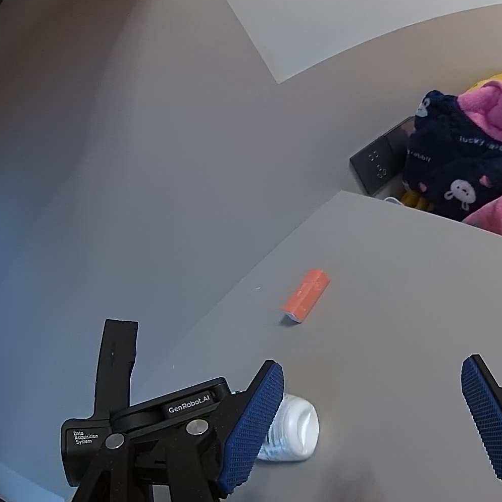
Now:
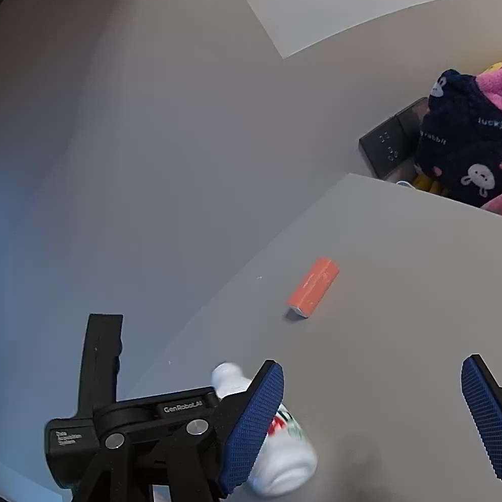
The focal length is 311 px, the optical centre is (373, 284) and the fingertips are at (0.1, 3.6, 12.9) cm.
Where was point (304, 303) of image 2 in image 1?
[298, 309]
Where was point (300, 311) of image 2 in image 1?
[294, 317]
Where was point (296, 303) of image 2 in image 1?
[291, 310]
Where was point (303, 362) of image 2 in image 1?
[300, 366]
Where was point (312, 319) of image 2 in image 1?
[305, 324]
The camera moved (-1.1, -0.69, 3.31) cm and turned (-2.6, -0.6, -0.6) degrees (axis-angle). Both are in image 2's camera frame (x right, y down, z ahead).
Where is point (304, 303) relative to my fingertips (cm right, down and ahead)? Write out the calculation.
Same point in image 1: (298, 309)
Lens distortion: small
Without the rotation = (298, 309) rotated by (2.6, 0.6, 0.6) degrees = (301, 294)
Parallax in y = 294 - 303 = -9 px, too small to triangulate
Depth by eye ≈ 30.9 cm
Right of the camera = (x - centre x) × depth / focal length = (304 - 373) × 30.9 / 311 = -6.9 cm
Down from the camera = (y - centre y) × depth / focal length = (303 - 284) × 30.9 / 311 = 1.9 cm
Offset = (right, down, depth) - fingertips = (-6.9, 1.9, 30.9) - (0.1, 3.6, 12.9) = (-7.0, -1.7, 18.0) cm
If I closed now, would that point be between the fingertips? no
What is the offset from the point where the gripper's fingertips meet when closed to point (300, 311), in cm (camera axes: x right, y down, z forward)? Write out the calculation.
Same point in image 1: (294, 317)
Lens distortion: small
Without the rotation = (294, 317) rotated by (2.6, 0.6, 0.6) degrees = (297, 302)
Parallax in y = 302 - 311 = -9 px, too small to triangulate
Depth by eye ≈ 30.7 cm
Right of the camera ≈ -7.4 cm
Down from the camera ≈ 2.7 cm
Offset = (right, down, depth) - fingertips = (-7.4, 2.7, 30.7) - (0.1, 3.6, 12.9) = (-7.5, -0.9, 17.8) cm
If I closed now, would that point be between the fingertips? no
